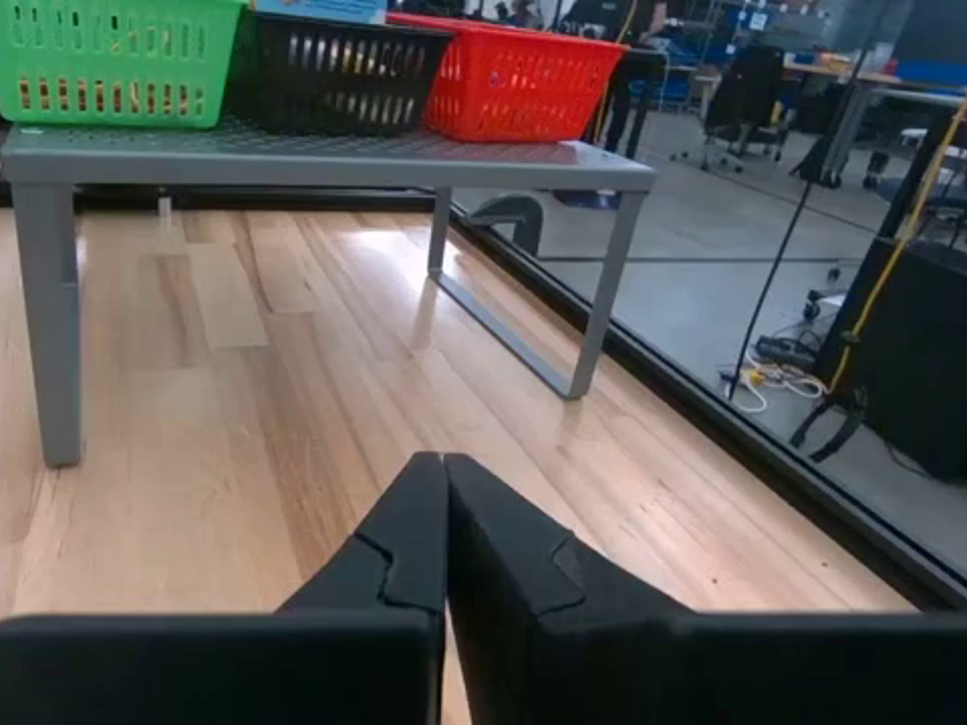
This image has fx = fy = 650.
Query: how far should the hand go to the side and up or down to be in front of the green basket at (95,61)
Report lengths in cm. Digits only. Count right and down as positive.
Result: (-13.6, -8.0)
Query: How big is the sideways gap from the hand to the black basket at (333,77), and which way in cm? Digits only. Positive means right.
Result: -4.1
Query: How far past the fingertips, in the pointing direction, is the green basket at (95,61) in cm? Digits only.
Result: 20.6
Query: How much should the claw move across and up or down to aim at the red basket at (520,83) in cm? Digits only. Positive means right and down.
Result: (6.5, -7.7)
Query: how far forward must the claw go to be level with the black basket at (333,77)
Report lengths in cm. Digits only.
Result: 27.0
